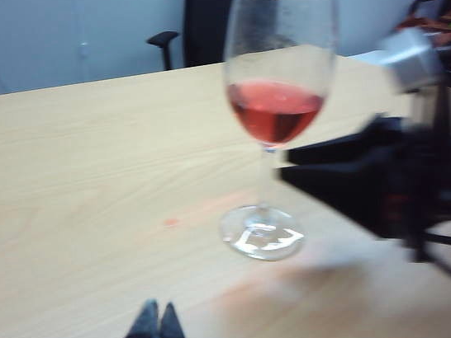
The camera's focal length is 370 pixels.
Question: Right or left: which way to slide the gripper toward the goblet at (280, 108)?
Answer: For the goblet at (280, 108), it's right.

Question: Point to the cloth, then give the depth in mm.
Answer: I don't see the cloth anywhere in the frame.

